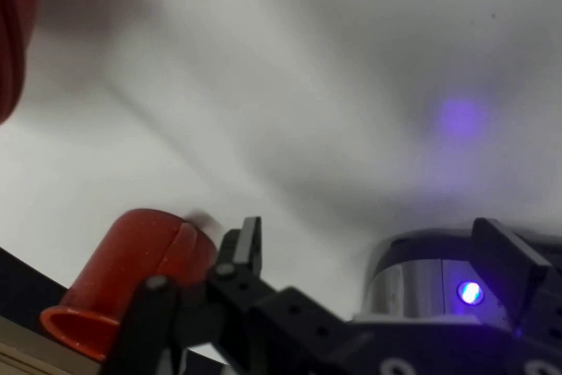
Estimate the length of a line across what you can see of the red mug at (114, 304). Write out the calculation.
Physical size: about 11.5 cm
Opposite edges: (77, 351), (183, 219)
Size in pixels = sqrt((183 - 77)^2 + (351 - 219)^2) = 169 px
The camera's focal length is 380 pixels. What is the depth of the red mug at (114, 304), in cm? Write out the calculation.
Distance from the camera = focal length * physical size / size in pixels = 380 * 11.5 / 169 = 25.9 cm
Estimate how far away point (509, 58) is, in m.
0.142
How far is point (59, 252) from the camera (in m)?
0.356
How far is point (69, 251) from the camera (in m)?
0.349
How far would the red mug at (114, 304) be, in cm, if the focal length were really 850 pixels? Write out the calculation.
Distance from the camera = focal length * physical size / size in pixels = 850 * 11.5 / 169 = 57.8 cm
